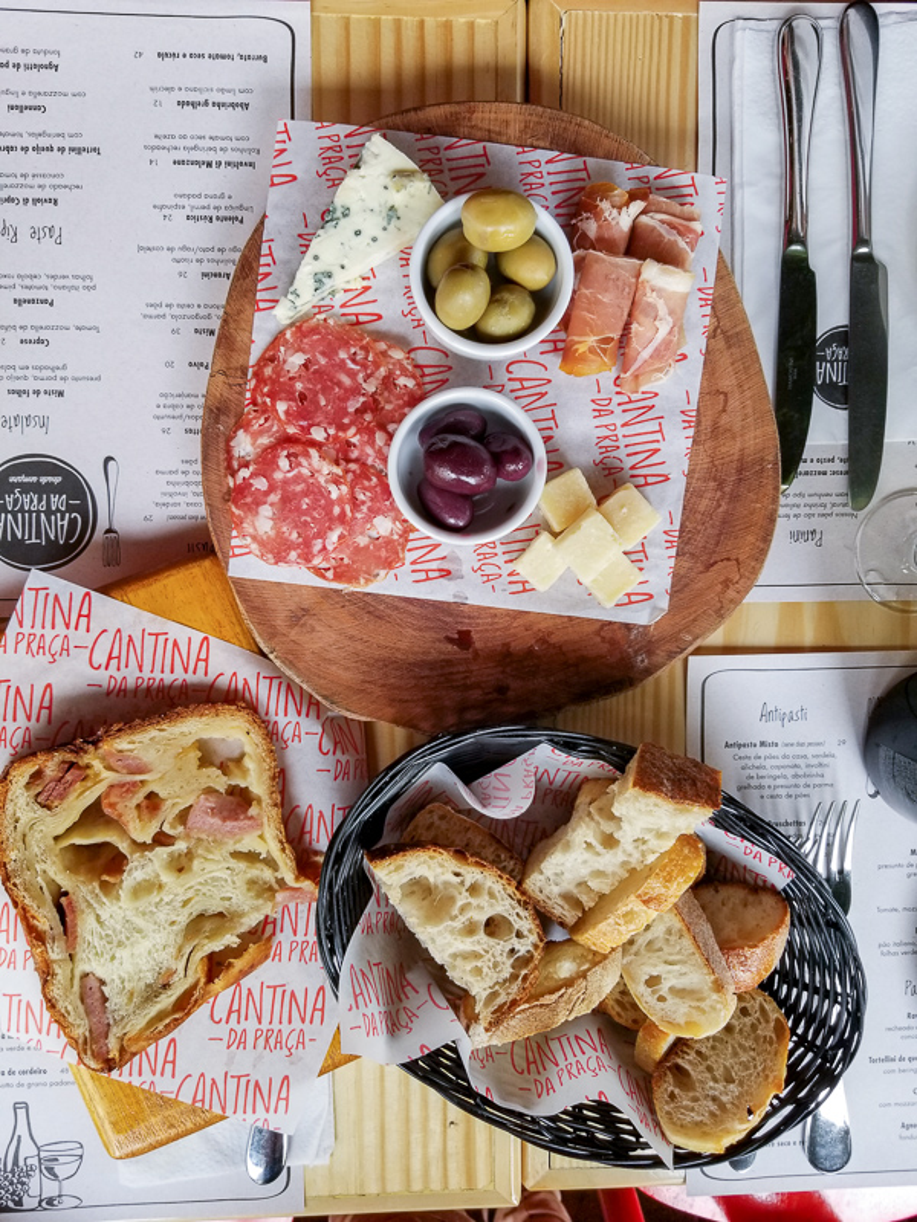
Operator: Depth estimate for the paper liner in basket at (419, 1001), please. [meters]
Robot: 0.562
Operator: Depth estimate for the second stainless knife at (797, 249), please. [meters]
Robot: 0.610
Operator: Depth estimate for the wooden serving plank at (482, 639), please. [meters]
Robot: 0.588
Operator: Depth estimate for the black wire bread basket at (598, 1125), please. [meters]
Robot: 0.574
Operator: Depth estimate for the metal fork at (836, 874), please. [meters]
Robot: 0.627
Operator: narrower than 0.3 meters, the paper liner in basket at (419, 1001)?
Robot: Yes
